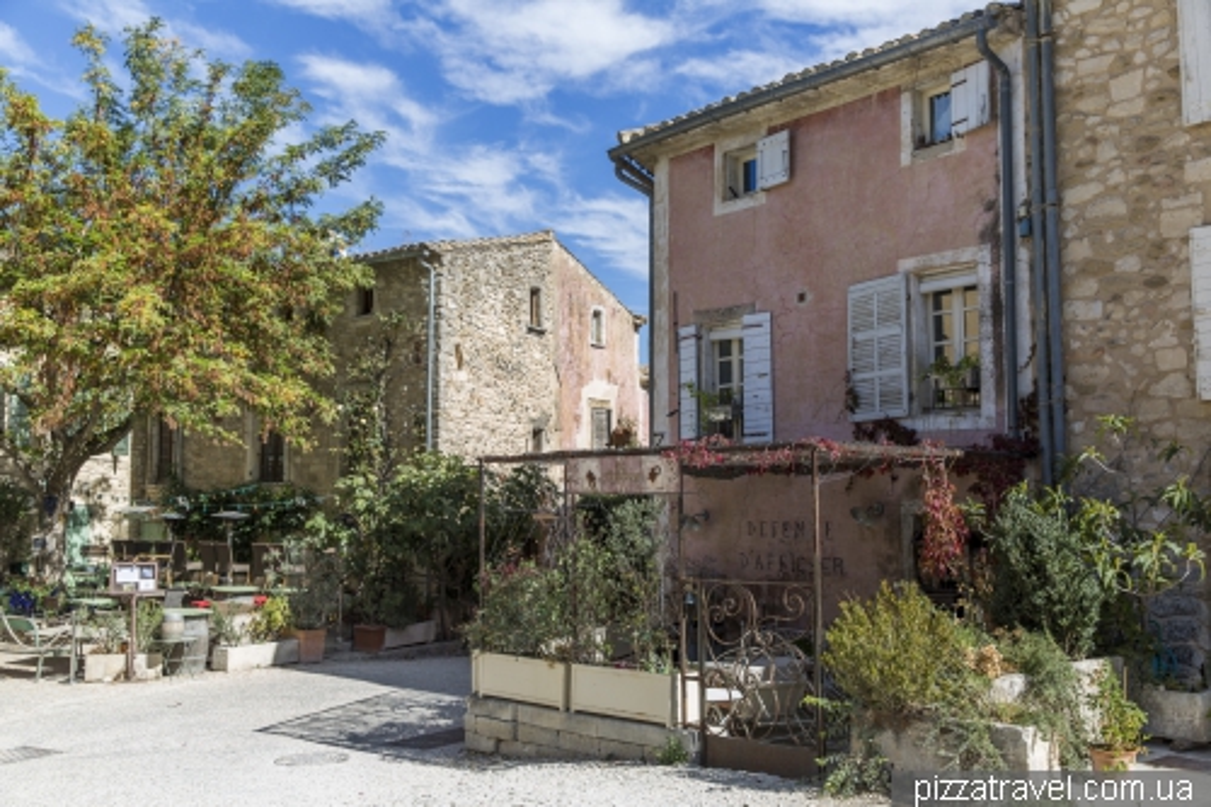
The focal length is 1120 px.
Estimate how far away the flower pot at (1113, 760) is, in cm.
681.6
